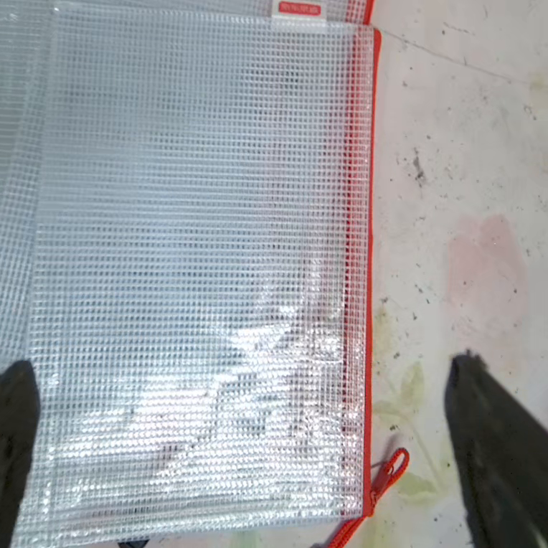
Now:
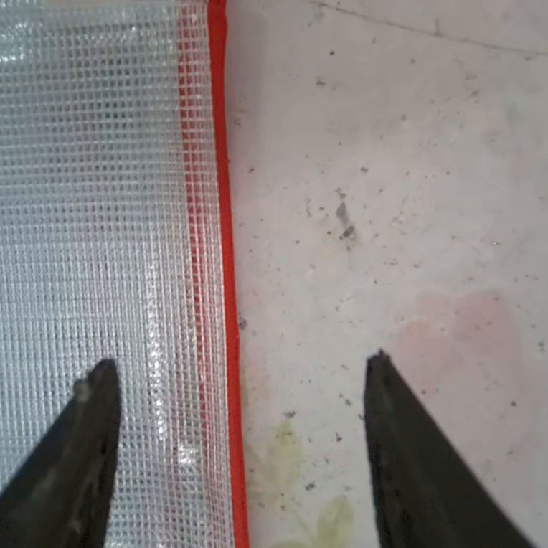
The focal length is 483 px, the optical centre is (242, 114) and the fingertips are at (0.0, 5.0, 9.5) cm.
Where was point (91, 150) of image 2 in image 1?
[292, 106]
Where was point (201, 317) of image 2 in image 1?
[343, 223]
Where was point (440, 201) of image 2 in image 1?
[469, 159]
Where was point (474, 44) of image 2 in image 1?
[483, 72]
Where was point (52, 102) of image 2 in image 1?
[270, 75]
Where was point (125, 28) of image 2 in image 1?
[324, 36]
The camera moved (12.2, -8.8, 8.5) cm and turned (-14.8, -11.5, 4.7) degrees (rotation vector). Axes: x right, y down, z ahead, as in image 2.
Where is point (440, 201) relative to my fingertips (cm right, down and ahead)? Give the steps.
In image 1: (469, 159)
Lens distortion: small
Corrected for the turn = (469, 159) rotated by (14.8, 11.5, -4.7) degrees = (605, 5)
Parallax in y = 5 - 201 = -196 px
Pixels from centre = 5 - 114 = -109 px
Depth = (focal length * move down - pixels from centre * move ahead) / parallax = (483 * (-8.8) - (-109) * 8.5) / (-196) = (-4250.4 - (-926.5)) / (-196) = -3323.9 / (-196) = 17.0 cm
Right of the camera ≈ 6.9 cm
Down from the camera ≈ 2.8 cm
Offset = (right, down, depth) - fingertips = (6.9, 2.8, 17.0) - (0.0, 5.0, 9.5) = (6.9, -2.2, 7.5) cm
If I closed now, would that point be between the fingertips? no
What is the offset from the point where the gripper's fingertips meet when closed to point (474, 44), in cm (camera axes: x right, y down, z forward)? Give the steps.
In image 1: (483, 72)
Lens distortion: small
Corrected for the turn = (483, 72) rotated by (14.8, 11.5, -4.7) degrees = (632, -105)
Parallax in x = 632 - 474 = 158 px
Pixels from centre = 632 - 242 = 390 px
Depth = (focal length * move right - pixels from centre * move ahead) / parallax = (483 * 12.2 - 390 * 8.5) / 158 = (5892.6 - 3315) / 158 = 2577.6 / 158 = 16.3 cm
Right of the camera ≈ 7.8 cm
Down from the camera ≈ -2.2 cm
Offset = (right, down, depth) - fingertips = (7.8, -2.2, 16.3) - (0.0, 5.0, 9.5) = (7.8, -7.2, 6.8) cm
If I closed now, would that point be between the fingertips? no
